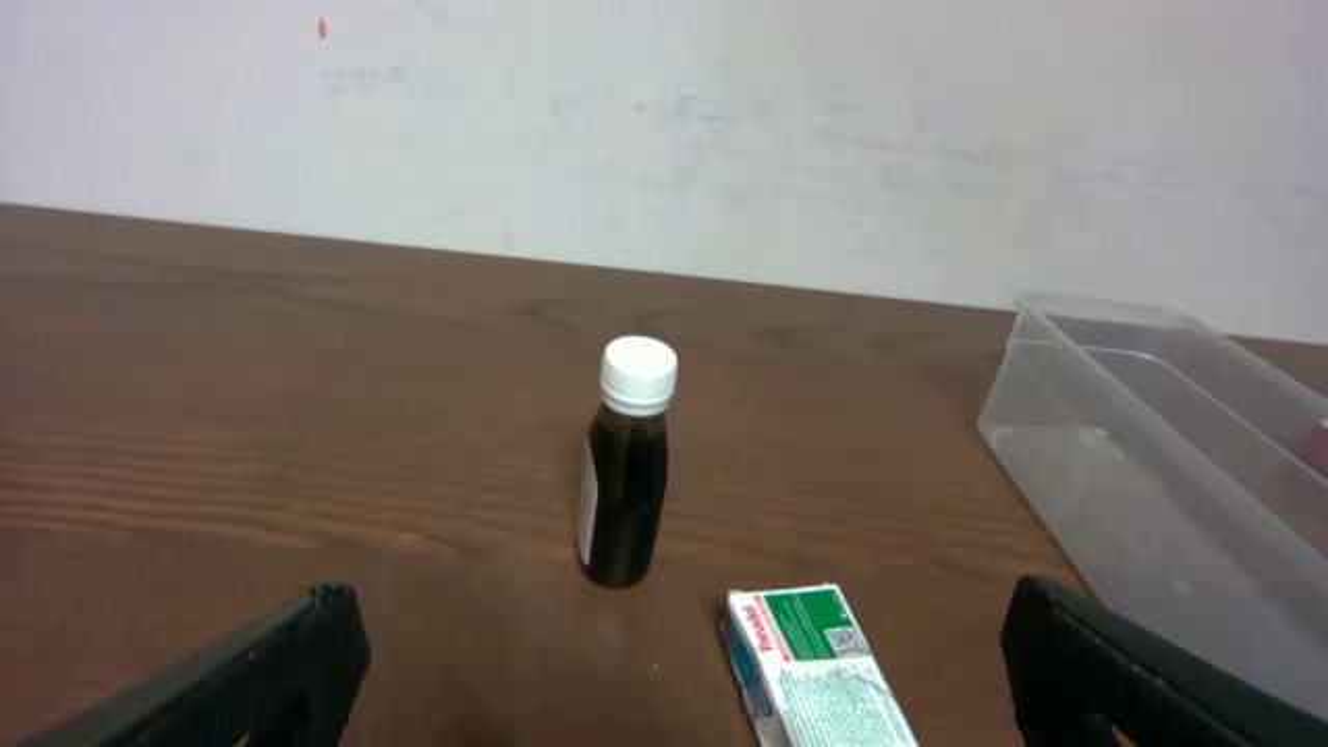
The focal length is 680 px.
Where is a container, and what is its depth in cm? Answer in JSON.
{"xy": [1146, 426], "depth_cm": 31.5}
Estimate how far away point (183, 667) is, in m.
0.068
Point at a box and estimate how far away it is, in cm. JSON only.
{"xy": [818, 698], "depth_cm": 24.1}
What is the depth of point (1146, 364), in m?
0.440
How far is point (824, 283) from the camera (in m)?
0.641
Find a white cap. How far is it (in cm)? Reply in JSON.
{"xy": [638, 374], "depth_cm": 25.9}
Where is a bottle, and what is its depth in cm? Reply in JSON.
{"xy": [625, 465], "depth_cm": 27.6}
